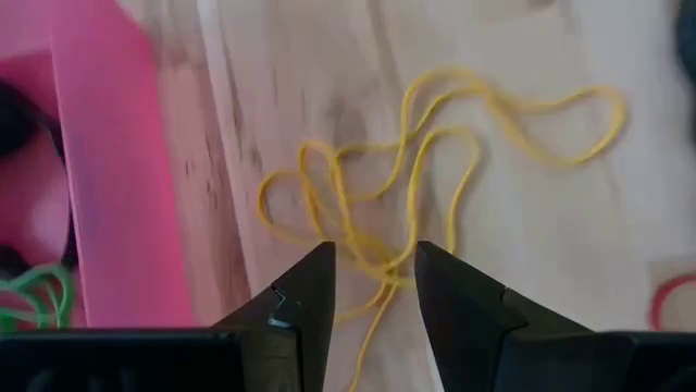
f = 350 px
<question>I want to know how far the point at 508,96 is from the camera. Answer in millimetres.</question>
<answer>171</answer>
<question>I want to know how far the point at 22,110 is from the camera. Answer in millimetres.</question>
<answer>184</answer>
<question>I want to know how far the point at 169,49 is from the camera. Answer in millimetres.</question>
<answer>192</answer>
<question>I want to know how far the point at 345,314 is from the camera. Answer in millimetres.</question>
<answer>172</answer>
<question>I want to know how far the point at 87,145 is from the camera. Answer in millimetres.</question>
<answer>127</answer>
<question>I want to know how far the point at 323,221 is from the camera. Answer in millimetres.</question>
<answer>176</answer>
